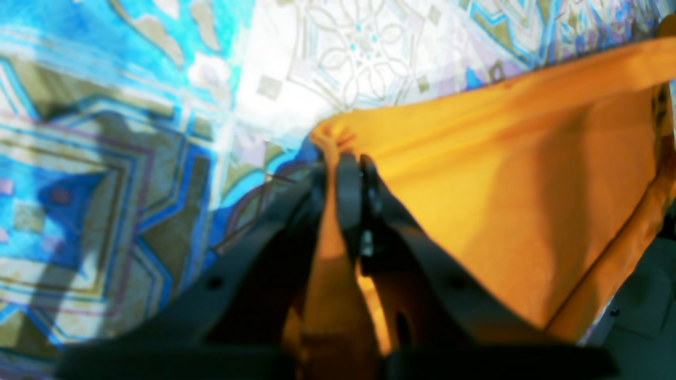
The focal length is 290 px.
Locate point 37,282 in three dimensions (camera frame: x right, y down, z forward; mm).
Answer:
(-79, 23, 72)

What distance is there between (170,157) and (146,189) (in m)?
0.01

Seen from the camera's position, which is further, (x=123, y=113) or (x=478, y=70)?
(x=478, y=70)

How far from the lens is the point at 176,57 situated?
0.08m

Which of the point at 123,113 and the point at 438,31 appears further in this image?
the point at 438,31

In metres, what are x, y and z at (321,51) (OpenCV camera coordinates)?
(-0.008, -0.048, 0.099)

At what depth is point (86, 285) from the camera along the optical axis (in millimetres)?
77

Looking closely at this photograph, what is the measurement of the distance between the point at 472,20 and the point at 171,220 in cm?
14.9

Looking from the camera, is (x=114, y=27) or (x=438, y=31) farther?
(x=438, y=31)

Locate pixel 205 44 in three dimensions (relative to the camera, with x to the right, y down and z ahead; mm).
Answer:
(-40, -43, 82)

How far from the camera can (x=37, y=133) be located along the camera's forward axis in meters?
0.07

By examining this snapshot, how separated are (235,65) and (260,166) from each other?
1.24 inches

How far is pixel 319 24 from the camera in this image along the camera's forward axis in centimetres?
9.7

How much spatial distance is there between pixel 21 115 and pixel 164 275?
0.05 meters

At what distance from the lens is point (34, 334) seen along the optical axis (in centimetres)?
7.3

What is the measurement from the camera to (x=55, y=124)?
0.07 meters

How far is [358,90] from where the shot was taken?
0.354 ft

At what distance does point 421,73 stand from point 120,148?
110 mm

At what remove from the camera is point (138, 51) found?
0.246 ft

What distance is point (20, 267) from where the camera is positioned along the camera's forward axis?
0.231 feet

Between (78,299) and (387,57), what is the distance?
12.6 cm
